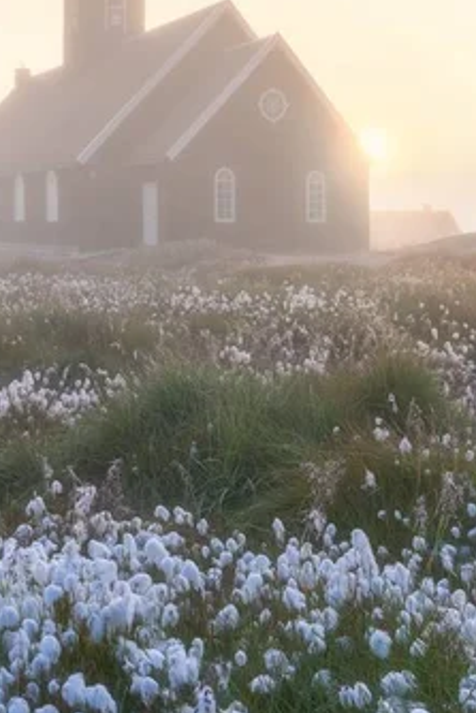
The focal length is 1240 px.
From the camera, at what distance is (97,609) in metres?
5.03

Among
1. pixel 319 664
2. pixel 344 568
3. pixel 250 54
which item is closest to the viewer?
pixel 319 664

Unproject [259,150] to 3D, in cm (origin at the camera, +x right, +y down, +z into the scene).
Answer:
(81, -791, 4768)

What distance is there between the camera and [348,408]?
941cm

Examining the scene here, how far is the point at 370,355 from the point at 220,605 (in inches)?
209

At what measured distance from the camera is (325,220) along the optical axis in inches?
1948

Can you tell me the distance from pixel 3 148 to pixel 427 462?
5660 cm

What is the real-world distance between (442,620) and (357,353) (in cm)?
760

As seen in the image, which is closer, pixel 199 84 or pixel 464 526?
pixel 464 526

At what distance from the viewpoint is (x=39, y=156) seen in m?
55.0

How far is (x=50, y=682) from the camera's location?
4354 mm

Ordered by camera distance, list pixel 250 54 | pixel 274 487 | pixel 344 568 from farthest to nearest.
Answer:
pixel 250 54, pixel 274 487, pixel 344 568

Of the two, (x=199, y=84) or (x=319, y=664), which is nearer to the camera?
(x=319, y=664)

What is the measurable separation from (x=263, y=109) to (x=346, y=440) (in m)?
40.1

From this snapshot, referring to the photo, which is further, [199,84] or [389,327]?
[199,84]

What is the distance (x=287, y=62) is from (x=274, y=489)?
41.5 metres

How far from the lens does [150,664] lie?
14.8 ft

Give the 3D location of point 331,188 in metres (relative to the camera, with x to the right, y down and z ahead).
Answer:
(3.74, -6.68, 49.56)

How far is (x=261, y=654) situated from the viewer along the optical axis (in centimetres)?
472

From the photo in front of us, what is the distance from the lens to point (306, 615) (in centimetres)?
526

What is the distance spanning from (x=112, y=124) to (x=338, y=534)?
42.8m

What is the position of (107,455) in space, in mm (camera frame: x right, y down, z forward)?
(-987, 752, 9326)

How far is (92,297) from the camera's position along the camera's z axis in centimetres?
1870
